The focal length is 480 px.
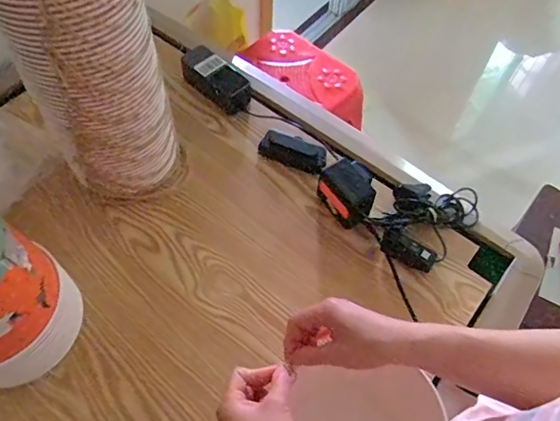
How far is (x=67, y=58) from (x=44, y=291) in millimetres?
256

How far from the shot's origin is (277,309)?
25.87 inches

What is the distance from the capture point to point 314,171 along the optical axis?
76.3 centimetres

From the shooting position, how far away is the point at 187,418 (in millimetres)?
582

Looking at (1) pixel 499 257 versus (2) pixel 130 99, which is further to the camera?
(1) pixel 499 257

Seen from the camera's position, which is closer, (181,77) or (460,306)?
(460,306)

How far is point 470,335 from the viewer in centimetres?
43.5

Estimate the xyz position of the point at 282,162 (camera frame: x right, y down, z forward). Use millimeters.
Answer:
(3, -77, 781)

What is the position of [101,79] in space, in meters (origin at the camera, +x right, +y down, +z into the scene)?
(-0.204, -0.149, 0.547)

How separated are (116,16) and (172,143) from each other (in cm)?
25.2

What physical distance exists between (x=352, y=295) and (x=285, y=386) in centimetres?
26.0

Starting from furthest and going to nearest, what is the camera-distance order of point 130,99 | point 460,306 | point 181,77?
point 181,77 → point 460,306 → point 130,99

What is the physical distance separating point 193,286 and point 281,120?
0.324m

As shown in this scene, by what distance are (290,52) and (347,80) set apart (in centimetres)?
16.3

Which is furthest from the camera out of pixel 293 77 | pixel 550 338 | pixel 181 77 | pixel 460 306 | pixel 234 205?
pixel 293 77

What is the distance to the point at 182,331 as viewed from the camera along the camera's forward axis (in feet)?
2.087

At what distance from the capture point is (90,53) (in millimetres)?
515

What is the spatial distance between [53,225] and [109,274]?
11.2 centimetres

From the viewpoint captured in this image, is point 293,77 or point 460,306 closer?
point 460,306

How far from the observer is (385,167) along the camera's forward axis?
0.803m

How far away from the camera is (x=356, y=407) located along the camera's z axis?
23.65 inches

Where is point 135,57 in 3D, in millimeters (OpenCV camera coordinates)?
(-170, -180, 567)

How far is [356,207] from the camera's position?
0.699 metres
